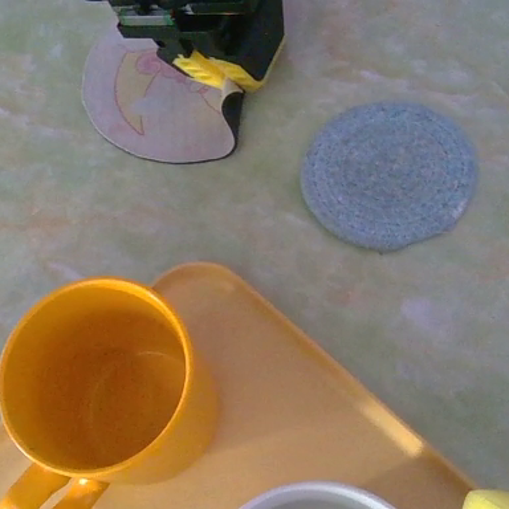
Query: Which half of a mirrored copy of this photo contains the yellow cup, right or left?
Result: Right.
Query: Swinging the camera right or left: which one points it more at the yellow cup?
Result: Left.
